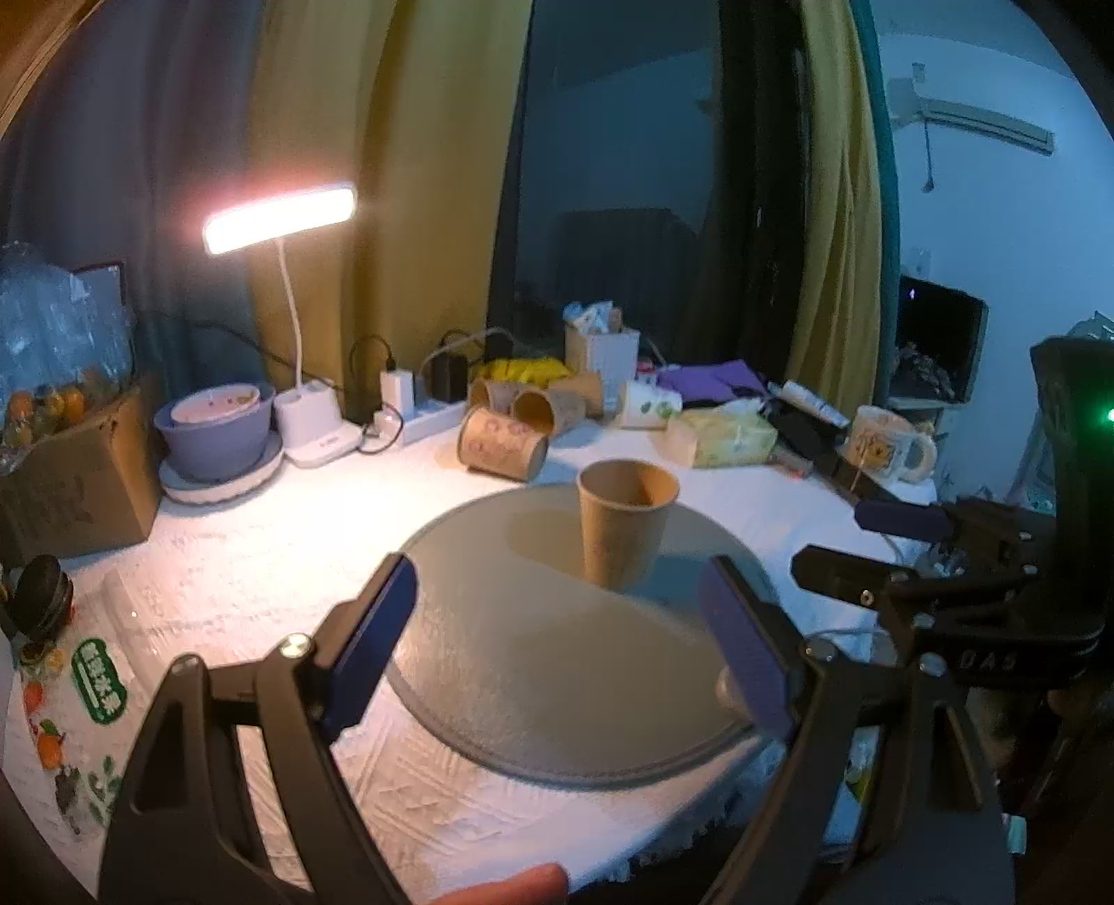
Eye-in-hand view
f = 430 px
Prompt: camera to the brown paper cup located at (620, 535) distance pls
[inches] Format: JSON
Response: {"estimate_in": 11.1}

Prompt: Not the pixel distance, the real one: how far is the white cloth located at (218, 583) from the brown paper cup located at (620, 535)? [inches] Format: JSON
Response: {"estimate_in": 13.0}

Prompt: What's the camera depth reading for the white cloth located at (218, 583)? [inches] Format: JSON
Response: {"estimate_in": 10.2}

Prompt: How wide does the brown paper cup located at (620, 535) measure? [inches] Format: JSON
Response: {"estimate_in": 2.4}

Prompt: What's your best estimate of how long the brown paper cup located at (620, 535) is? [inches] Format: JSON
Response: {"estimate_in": 3.7}

